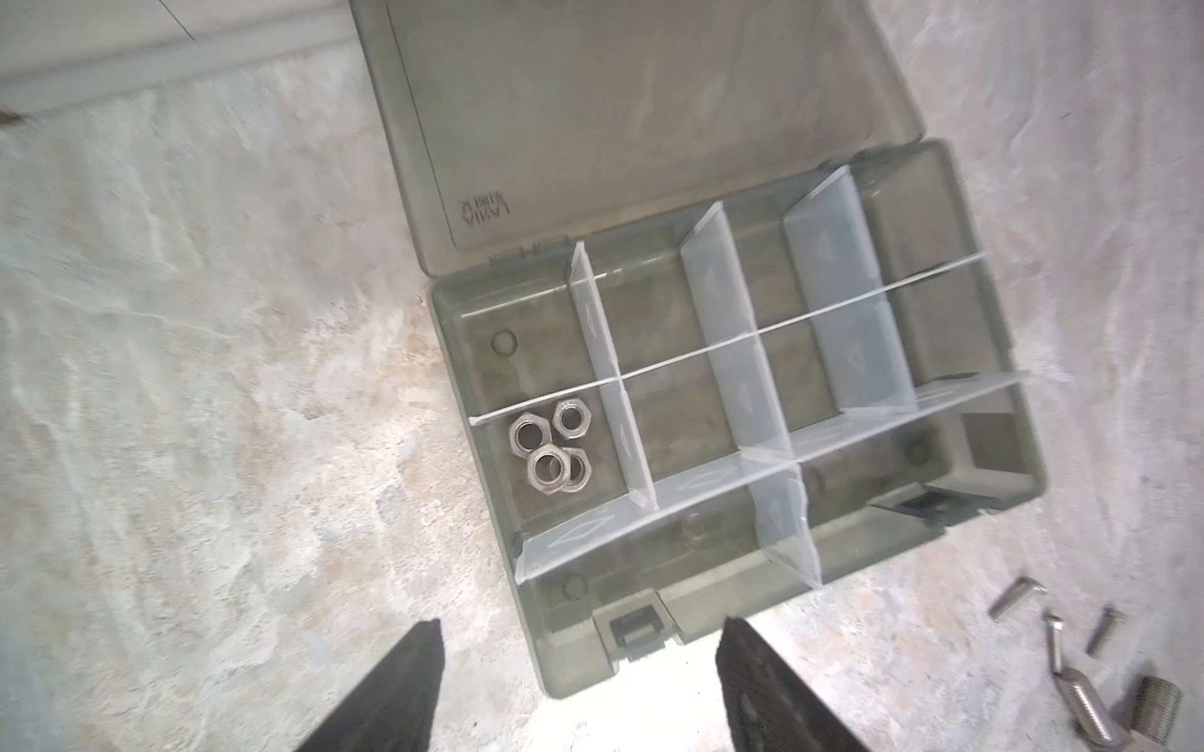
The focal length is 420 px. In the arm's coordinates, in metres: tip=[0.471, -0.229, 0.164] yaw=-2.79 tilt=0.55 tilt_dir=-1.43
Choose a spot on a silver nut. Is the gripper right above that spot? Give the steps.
Silver nut: pixel (570, 418)
Going straight down, the gripper lands at: (544, 511)
Error right in the picture: about 0.015 m
Error up in the picture: about 0.051 m
Picture right, in the arm's axes = (cos(yaw), sin(yaw)) = (cos(-2.79), sin(-2.79)) = (-0.939, -0.344)
Picture up, in the arm's axes = (-sin(yaw), cos(yaw)) = (0.344, -0.939)
Move = error right * picture right + error up * picture up = 0.015 * (-0.939, -0.344) + 0.051 * (0.344, -0.939) = (0.003, -0.053) m
Target = tip + move = (0.471, -0.229) + (0.003, -0.053) = (0.474, -0.282) m
Distance to move = sqrt(0.003^2 + (-0.053)^2) = 0.053 m
Lined up (within 0.02 m)? 0.053 >= 0.02, so no
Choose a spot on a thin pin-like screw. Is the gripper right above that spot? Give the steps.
Thin pin-like screw: pixel (1026, 586)
Going straight down, the gripper lands at: (544, 511)
Error right in the picture: about 0.328 m
Error up in the picture: about -0.054 m
Picture right, in the arm's axes = (cos(yaw), sin(yaw)) = (cos(-2.79), sin(-2.79)) = (-0.939, -0.344)
Picture up, in the arm's axes = (-sin(yaw), cos(yaw)) = (0.344, -0.939)
Move = error right * picture right + error up * picture up = 0.328 * (-0.939, -0.344) + (-0.054) * (0.344, -0.939) = (-0.327, -0.062) m
Target = tip + move = (0.471, -0.229) + (-0.327, -0.062) = (0.144, -0.291) m
Distance to move = sqrt((-0.327)^2 + (-0.062)^2) = 0.333 m
Lined up (within 0.02 m)? 0.333 >= 0.02, so no
